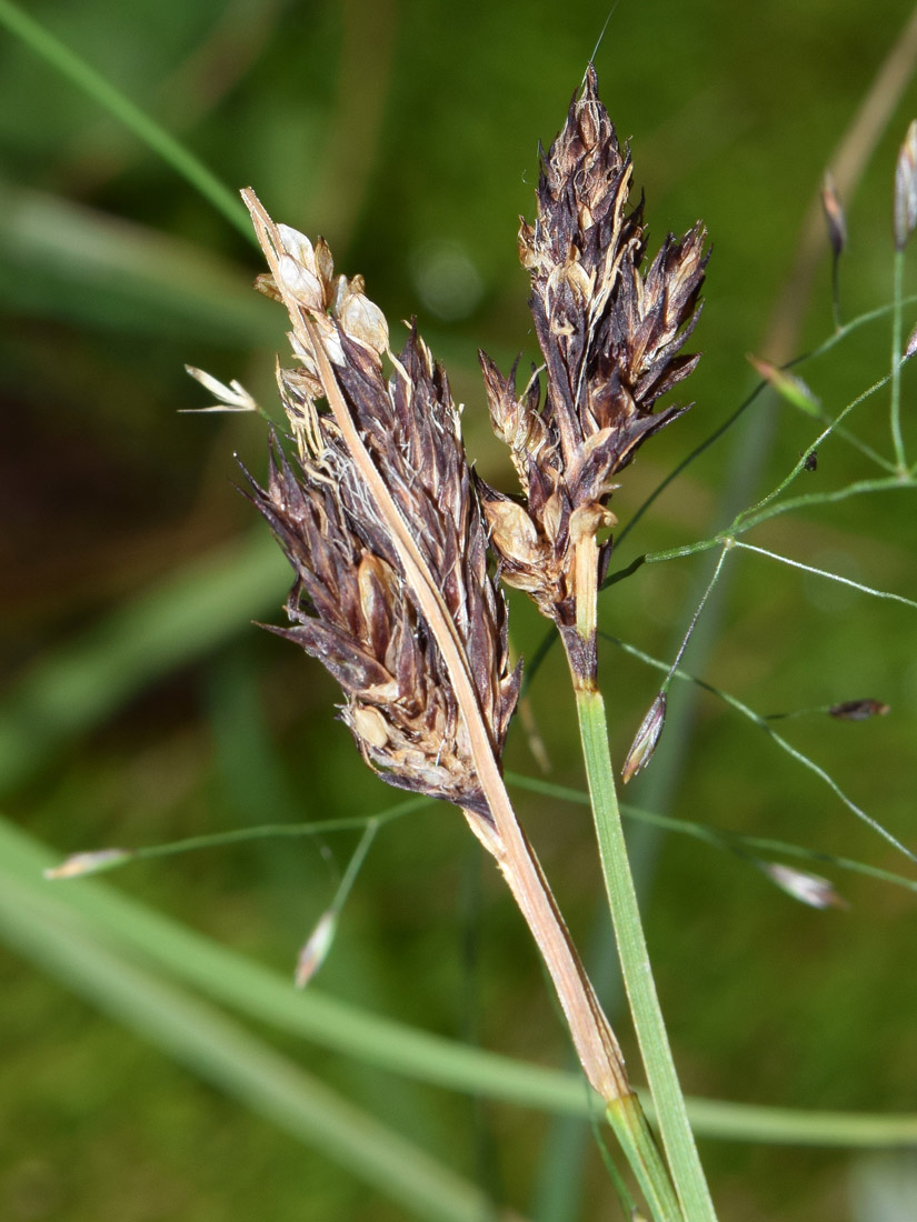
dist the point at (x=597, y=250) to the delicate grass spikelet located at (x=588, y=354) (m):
0.004
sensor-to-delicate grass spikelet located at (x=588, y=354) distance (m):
0.055
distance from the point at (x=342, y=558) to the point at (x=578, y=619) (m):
0.010
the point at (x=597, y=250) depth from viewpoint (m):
0.055
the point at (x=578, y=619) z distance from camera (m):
0.054
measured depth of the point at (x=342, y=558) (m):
0.056
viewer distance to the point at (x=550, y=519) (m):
0.054
